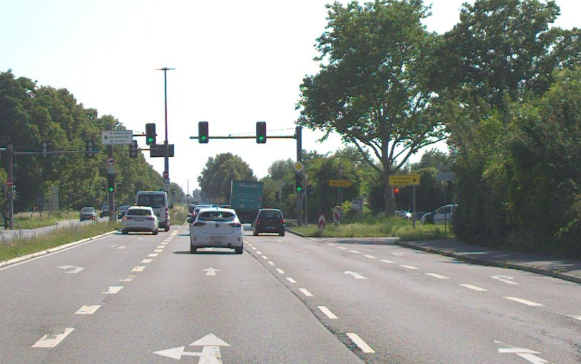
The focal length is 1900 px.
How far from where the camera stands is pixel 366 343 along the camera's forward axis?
69.4ft

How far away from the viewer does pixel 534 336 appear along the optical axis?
74.5 ft

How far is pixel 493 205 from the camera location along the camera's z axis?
76779 millimetres

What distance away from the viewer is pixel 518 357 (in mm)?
19661

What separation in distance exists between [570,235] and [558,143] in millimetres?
4237

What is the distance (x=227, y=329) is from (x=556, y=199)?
41712 mm

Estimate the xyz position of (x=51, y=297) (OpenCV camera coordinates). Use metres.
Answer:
(-3.65, 1.75, 28.78)

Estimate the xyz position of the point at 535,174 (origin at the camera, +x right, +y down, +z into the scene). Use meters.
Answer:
(8.57, -0.25, 66.59)

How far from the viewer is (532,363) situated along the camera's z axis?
18.9m

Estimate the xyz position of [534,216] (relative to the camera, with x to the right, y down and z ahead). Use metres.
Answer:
(8.88, 1.27, 69.15)

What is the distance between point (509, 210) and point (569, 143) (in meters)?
10.8

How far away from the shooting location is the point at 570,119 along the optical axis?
60.9 m

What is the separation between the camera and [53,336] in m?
21.5

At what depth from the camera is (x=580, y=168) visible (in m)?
61.0

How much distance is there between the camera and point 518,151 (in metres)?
66.8
